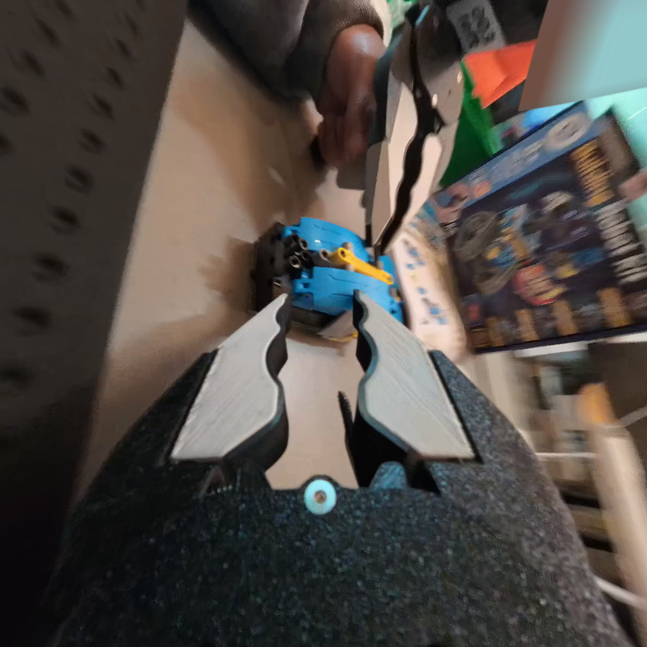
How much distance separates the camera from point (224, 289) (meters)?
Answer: Approx. 0.176 meters.
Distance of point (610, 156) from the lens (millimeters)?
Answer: Approx. 345 millimeters.
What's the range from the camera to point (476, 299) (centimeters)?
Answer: Approx. 45.4 centimeters.
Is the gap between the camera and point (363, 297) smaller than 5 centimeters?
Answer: No.
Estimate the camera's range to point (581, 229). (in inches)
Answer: Approx. 14.1 inches.
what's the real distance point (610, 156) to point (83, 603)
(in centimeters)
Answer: Approx. 56.3 centimeters.
